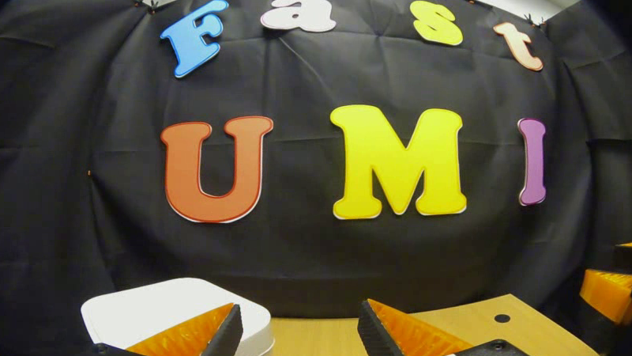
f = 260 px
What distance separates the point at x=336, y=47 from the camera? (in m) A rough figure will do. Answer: 0.63 meters
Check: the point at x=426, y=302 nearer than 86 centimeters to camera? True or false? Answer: True
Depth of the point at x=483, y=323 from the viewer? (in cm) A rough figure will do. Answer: 45 centimeters
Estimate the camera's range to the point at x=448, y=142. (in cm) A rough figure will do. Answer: 57 centimeters
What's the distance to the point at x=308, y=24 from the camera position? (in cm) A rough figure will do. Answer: 65 centimeters
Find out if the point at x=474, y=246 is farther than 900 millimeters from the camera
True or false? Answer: False
